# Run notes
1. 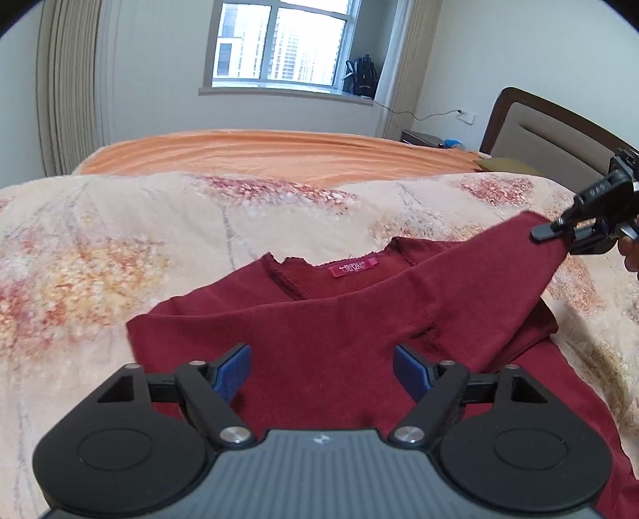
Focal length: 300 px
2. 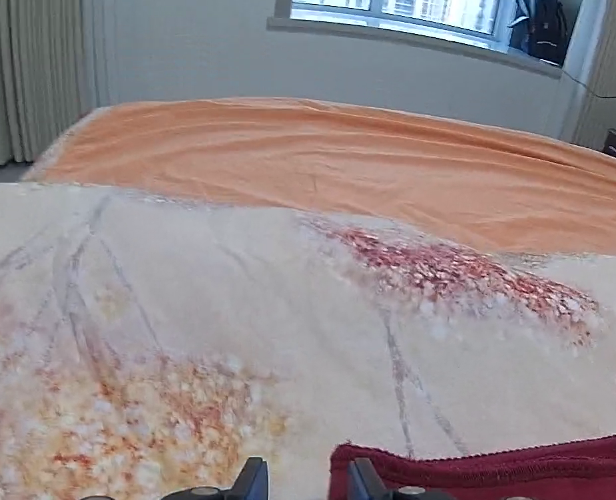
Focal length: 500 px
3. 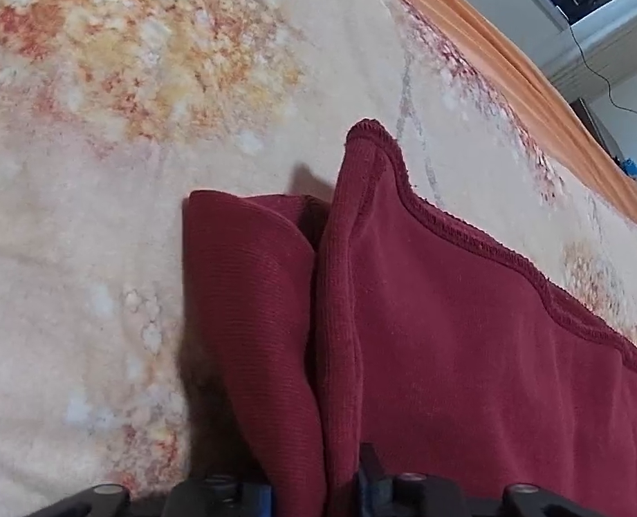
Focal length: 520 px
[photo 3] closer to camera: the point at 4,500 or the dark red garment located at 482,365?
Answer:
The point at 4,500 sits closer.
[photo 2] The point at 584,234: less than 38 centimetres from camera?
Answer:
nope
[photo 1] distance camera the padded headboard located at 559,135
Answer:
117.8 centimetres from the camera.
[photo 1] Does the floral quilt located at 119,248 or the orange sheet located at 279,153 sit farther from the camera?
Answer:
the orange sheet
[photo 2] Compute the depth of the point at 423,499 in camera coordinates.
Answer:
The depth is 9.4 centimetres.
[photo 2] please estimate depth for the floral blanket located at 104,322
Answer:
I'd say 25.9 centimetres.
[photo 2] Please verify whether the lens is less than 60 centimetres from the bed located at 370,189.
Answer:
nope
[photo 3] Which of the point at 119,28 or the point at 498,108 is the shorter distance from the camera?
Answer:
Should be the point at 119,28.
